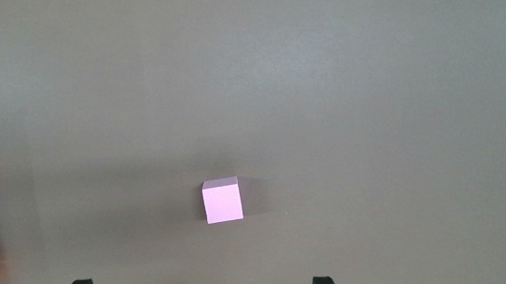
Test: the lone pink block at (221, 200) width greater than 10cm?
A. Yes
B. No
B. No
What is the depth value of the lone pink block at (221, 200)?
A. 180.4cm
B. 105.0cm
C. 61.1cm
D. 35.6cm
C. 61.1cm
